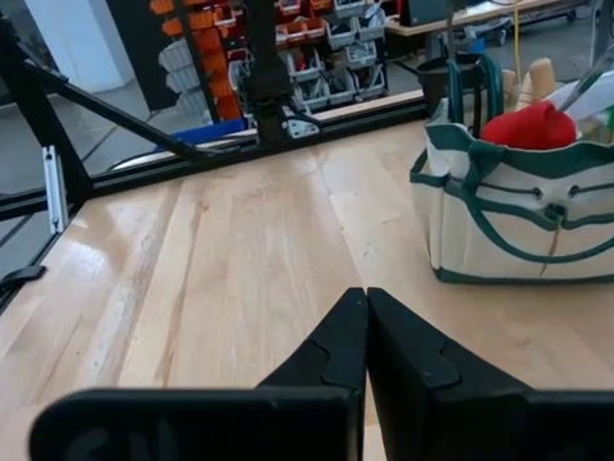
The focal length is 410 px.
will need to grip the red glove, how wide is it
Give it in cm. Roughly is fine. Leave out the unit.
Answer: 3
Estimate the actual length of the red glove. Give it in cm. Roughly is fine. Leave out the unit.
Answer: 6
